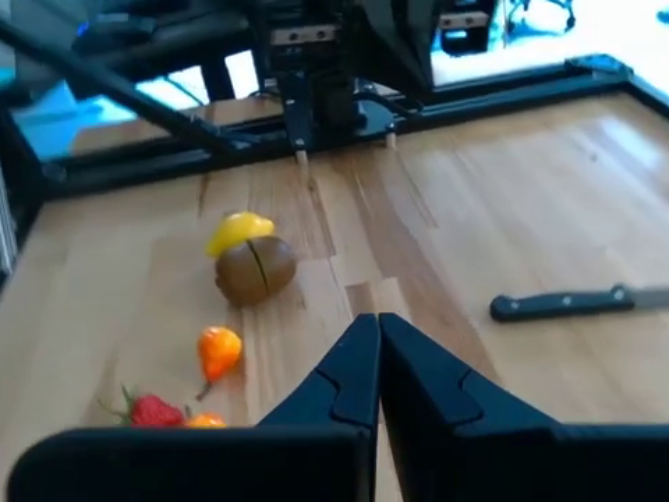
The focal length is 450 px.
the camera and point (x=201, y=180) more than 26 centimetres apart? Write 1 for yes and 0 for no. Answer: 1
Where along the depth axis is point (x=354, y=360), counting from the camera? A rough figure will do. Use a full sentence. Answer: The estimated depth of point (x=354, y=360) from the camera is 8 centimetres.
What is the depth value of point (x=604, y=317)? A rough figure will do. Use a full sentence. Answer: From the viewpoint of this photo, point (x=604, y=317) is 33 centimetres away.
quick q: point (x=542, y=188) farther from cam than point (x=368, y=152)? Write 1 for yes and 0 for no. Answer: 0
Depth reading at point (x=91, y=135)? A rough figure will do. Use a full sentence. Answer: The range from the camera to point (x=91, y=135) is 62 centimetres.
depth from camera for point (x=127, y=45)
A rough figure will do. Use a full sentence. Answer: The camera sees point (x=127, y=45) at a depth of 69 centimetres.
Q: distance between point (x=127, y=45) and point (x=604, y=317)? A rough figure will do. Use a full sentence. Answer: Point (x=127, y=45) and point (x=604, y=317) are 72 centimetres apart.
